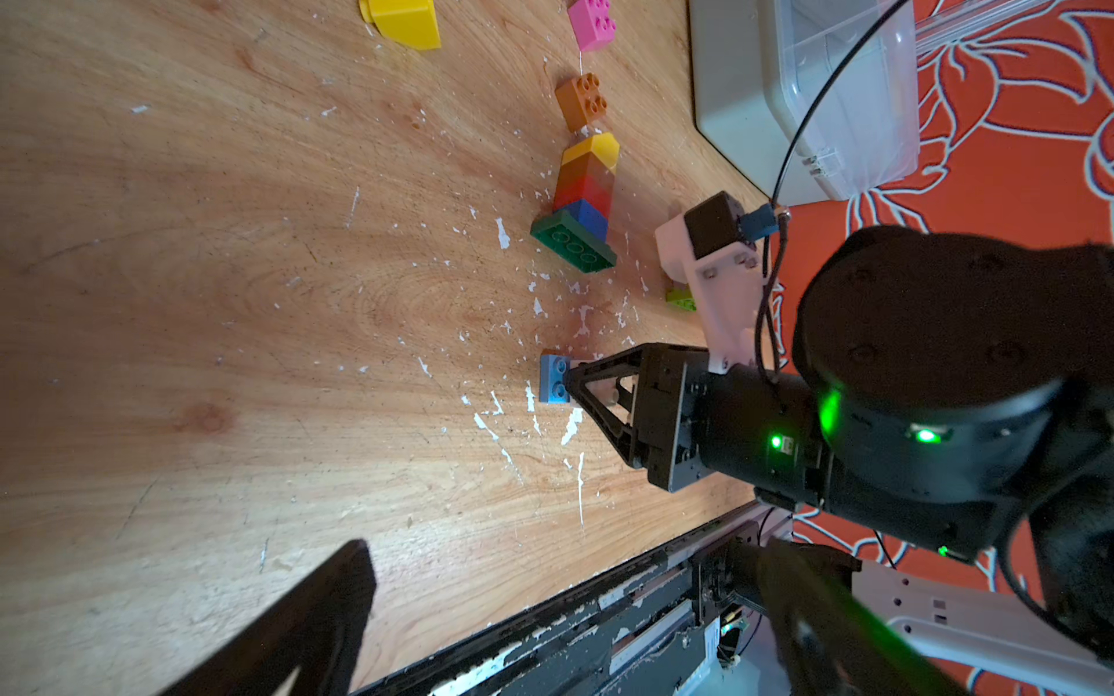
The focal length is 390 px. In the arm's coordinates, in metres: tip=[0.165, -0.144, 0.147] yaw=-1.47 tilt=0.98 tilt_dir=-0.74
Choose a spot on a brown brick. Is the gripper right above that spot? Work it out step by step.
Brown brick: at (582, 100)
Spot straight below the gripper: (353, 475)
Offset right in the picture: about 0.148 m
Offset up in the picture: about 0.250 m
Picture right, in the arm's axes = (cos(yaw), sin(yaw)) = (cos(-1.47), sin(-1.47)) = (0.101, -0.995)
Picture up, in the arm's axes = (-sin(yaw), cos(yaw)) = (0.995, 0.101)
Move = offset right * picture right + offset up * picture up = 0.148 * (0.101, -0.995) + 0.250 * (0.995, 0.101) = (0.264, -0.122) m
New position = tip + move = (0.165, -0.144) + (0.264, -0.122) = (0.429, -0.266) m
Distance to move = sqrt(0.264^2 + (-0.122)^2) = 0.291 m
Lined up (within 0.02 m)? 0.291 >= 0.02, so no
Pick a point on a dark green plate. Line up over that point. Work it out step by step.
Dark green plate: at (571, 243)
Spot straight below the gripper: (353, 475)
Offset right in the picture: about 0.132 m
Offset up in the picture: about 0.135 m
Picture right, in the arm's axes = (cos(yaw), sin(yaw)) = (cos(-1.47), sin(-1.47)) = (0.101, -0.995)
Picture up, in the arm's axes = (-sin(yaw), cos(yaw)) = (0.995, 0.101)
Move = offset right * picture right + offset up * picture up = 0.132 * (0.101, -0.995) + 0.135 * (0.995, 0.101) = (0.148, -0.118) m
New position = tip + move = (0.165, -0.144) + (0.148, -0.118) = (0.313, -0.262) m
Distance to move = sqrt(0.148^2 + (-0.118)^2) = 0.189 m
Lined up already (within 0.02 m)? 0.189 >= 0.02, so no
